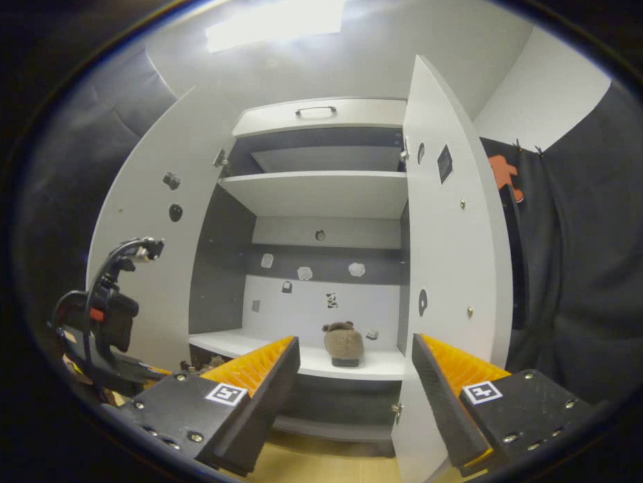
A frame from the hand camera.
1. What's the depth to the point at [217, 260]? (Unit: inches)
22.1 inches.
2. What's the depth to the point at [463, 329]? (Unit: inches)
5.2 inches.
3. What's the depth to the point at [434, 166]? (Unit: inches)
9.1 inches.
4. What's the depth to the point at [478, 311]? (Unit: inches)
4.5 inches.
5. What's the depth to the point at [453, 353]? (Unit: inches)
3.9 inches.
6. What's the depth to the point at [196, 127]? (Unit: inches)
15.6 inches.
